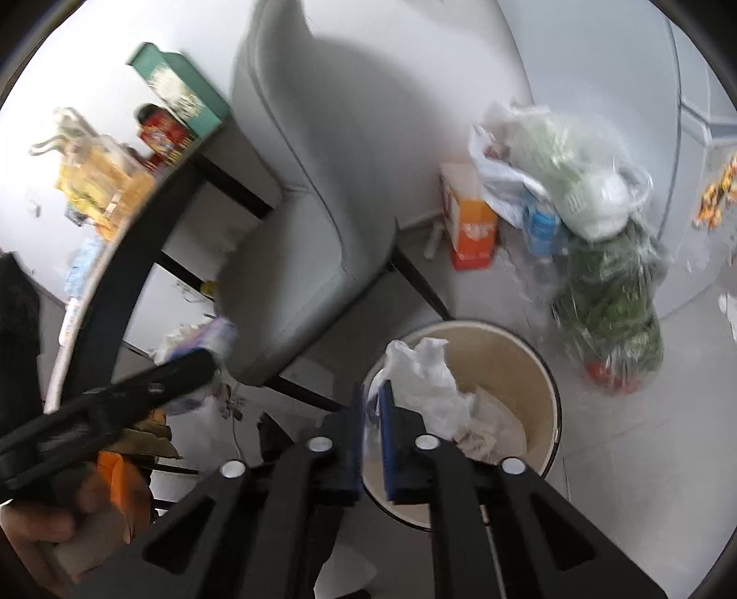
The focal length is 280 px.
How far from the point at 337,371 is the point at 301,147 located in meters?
0.72

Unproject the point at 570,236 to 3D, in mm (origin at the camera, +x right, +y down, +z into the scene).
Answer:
(385, -152, 423)

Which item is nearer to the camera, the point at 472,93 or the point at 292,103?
the point at 292,103

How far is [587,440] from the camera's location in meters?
0.47

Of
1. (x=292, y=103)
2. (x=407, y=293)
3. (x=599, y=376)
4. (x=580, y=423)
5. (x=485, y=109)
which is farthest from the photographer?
(x=407, y=293)

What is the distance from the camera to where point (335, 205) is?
0.36 m

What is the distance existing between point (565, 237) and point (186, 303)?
146.5 centimetres

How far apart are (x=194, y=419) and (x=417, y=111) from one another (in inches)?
62.37

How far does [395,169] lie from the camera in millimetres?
741

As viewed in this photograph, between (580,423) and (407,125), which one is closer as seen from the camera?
(580,423)

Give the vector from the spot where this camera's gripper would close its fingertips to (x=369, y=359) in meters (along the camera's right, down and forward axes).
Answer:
(0.001, 0.095, 0.732)

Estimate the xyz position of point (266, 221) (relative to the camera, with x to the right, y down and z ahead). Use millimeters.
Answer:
(-268, -248, 684)

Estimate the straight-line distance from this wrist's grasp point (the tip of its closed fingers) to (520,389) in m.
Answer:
0.28

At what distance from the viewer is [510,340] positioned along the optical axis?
0.28m

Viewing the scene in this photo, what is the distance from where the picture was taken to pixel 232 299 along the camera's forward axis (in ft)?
1.91

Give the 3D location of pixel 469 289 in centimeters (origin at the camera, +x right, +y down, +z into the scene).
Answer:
(30.1, -7.9, 80.6)

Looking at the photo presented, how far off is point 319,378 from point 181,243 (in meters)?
0.74

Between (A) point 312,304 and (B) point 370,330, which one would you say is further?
(B) point 370,330

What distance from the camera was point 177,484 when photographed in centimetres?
104.3

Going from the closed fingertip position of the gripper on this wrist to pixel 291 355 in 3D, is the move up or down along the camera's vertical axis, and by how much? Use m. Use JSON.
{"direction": "down", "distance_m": 0.029}

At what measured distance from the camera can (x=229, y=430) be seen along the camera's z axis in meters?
1.04

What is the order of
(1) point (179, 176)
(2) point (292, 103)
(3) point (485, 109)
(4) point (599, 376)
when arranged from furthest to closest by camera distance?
1. (3) point (485, 109)
2. (4) point (599, 376)
3. (1) point (179, 176)
4. (2) point (292, 103)

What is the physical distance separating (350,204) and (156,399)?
34.3cm

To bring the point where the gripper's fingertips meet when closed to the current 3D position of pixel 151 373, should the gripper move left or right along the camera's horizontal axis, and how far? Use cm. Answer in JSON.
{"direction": "left", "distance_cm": 10.0}

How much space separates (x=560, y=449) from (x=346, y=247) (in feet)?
2.11

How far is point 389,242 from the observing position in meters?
0.48

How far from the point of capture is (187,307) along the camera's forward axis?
1.19m
